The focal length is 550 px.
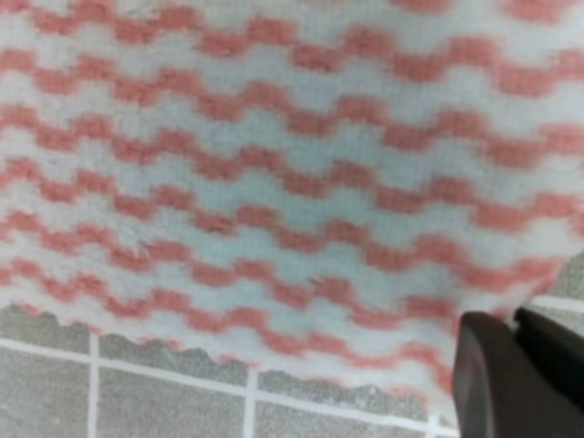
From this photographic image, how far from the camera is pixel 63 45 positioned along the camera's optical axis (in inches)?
5.47

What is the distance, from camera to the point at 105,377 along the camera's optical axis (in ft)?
0.534

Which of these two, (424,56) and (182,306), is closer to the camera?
(424,56)

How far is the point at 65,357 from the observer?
0.165 meters

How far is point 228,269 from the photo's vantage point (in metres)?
0.144

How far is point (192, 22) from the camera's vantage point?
0.130 metres

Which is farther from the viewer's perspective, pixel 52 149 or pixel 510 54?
pixel 52 149

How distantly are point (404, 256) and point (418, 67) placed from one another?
43 millimetres

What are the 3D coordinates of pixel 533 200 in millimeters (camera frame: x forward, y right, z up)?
(123, 55, 8)

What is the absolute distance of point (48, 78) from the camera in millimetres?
142

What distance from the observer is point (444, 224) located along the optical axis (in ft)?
0.420

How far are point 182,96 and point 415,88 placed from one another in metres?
0.055

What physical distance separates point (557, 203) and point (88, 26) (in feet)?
0.382

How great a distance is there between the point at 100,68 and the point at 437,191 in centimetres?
8.7

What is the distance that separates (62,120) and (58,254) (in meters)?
0.037

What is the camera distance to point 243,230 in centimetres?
14.0

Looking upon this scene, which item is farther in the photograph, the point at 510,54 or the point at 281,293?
the point at 281,293

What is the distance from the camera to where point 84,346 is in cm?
16.2

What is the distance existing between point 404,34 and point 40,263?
11.3 cm

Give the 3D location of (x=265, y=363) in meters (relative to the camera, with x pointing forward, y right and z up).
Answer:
(0.148, -0.004, -0.034)

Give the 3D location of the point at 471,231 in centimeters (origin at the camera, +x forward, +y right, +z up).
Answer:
(12.7, 4.3, 0.1)
